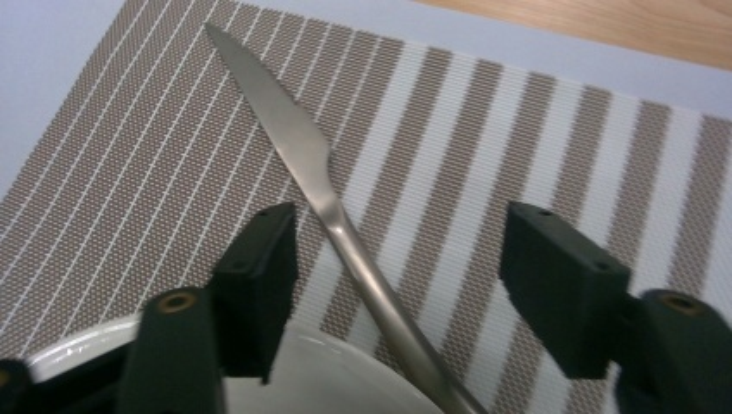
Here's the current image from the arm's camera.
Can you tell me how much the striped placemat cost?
I can't tell what the placemat cost just by looking at it.
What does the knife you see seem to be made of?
The knife seems to be made of metal.
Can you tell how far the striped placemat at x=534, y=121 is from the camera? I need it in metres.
It's 0.154 metres away.
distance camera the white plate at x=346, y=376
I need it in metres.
I'd say 0.107 metres.
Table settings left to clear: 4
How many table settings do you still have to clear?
I still have 4 table settings to clear.
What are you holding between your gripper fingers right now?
Nothing, the gripper is empty.
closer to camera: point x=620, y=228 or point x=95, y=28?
point x=620, y=228
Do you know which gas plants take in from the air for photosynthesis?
Carbon dioxide.
